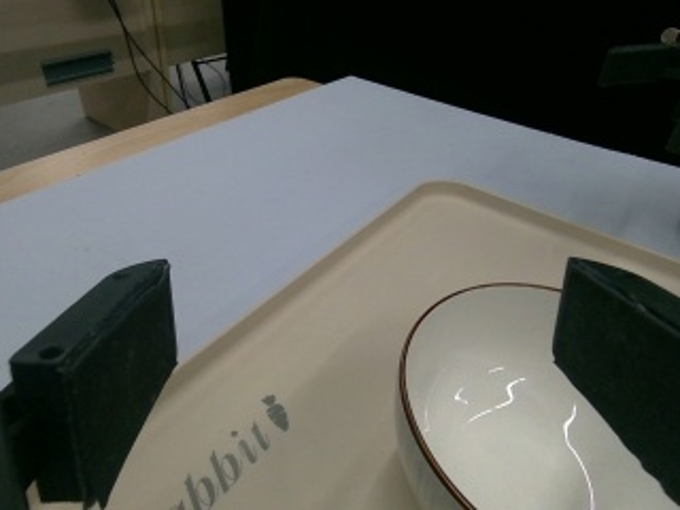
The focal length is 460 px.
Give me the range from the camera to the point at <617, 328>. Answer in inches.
Approximately 3.2 inches.
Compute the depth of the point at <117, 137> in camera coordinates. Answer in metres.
Approximately 0.467 metres.
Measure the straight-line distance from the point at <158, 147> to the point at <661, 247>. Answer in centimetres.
Approximately 42.4 centimetres.
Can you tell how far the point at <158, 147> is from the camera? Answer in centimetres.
Approximately 41.9 centimetres.
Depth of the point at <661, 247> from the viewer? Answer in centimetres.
Approximately 35.4 centimetres.
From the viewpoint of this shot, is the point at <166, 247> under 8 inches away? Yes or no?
No.
